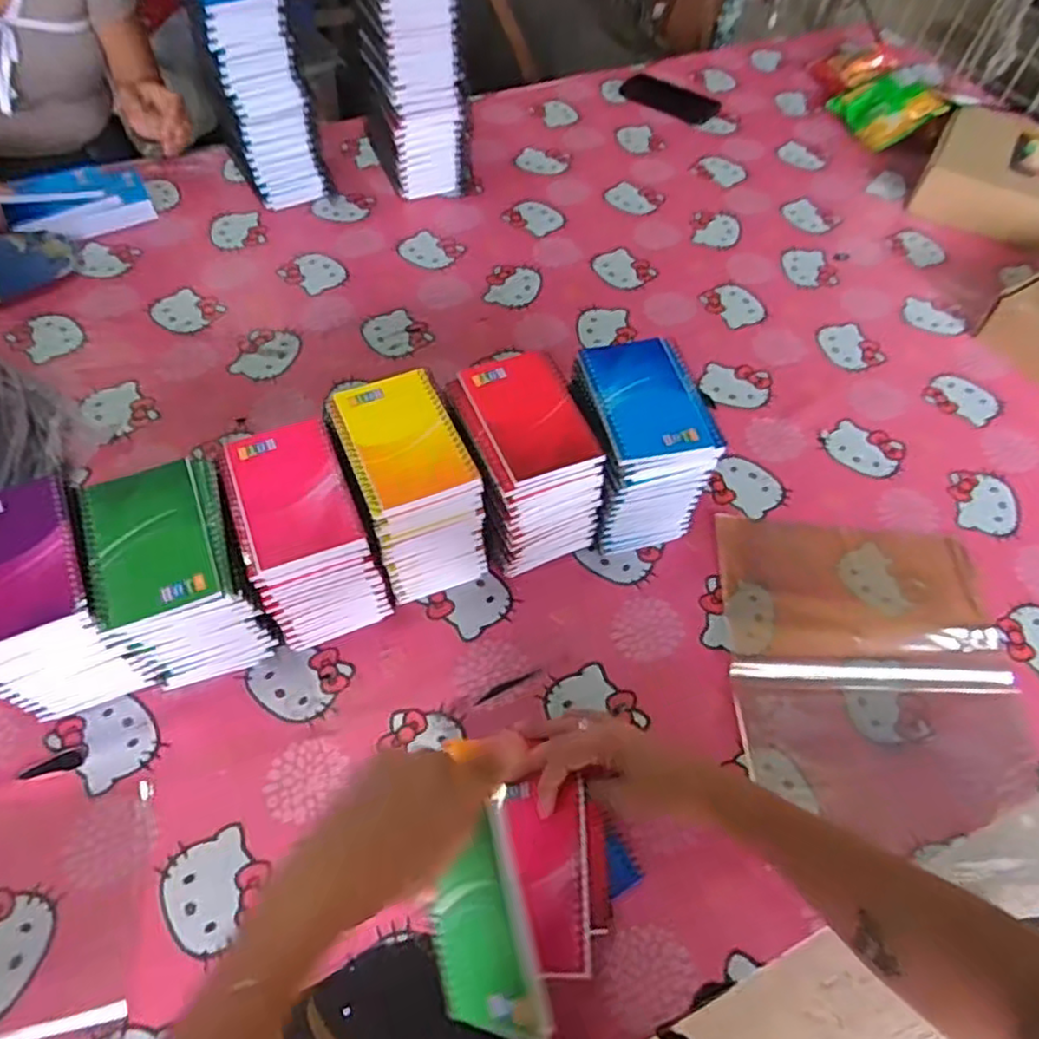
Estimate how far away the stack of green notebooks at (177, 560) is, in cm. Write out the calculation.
Edges: (138, 472), (201, 681)
Real size: about 17.9 cm
Apparent size = sqrt((201 - 138)^2 + (681 - 472)^2) = 218 px
Focal length: about 690 px
Distance = focal length * real size / apparent size = 690 * 17.9 / 218 = 56.7 cm
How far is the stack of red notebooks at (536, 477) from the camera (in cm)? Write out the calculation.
Edges: (507, 357), (562, 557)
Real size: about 19.2 cm
Apparent size = sqrt((562 - 507)^2 + (557 - 357)^2) = 207 px
Distance = focal length * real size / apparent size = 690 * 19.2 / 207 = 64.0 cm
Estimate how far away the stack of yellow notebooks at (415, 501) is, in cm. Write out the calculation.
Edges: (379, 380), (455, 587)
Real size: about 19.7 cm
Apparent size = sqrt((455 - 379)^2 + (587 - 380)^2) = 221 px
Distance = focal length * real size / apparent size = 690 * 19.7 / 221 = 61.5 cm
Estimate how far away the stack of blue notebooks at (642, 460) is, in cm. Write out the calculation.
Edges: (636, 340), (668, 543)
Real size: about 19.3 cm
Apparent size = sqrt((668 - 636)^2 + (543 - 340)^2) = 206 px
Distance = focal length * real size / apparent size = 690 * 19.3 / 206 = 64.6 cm
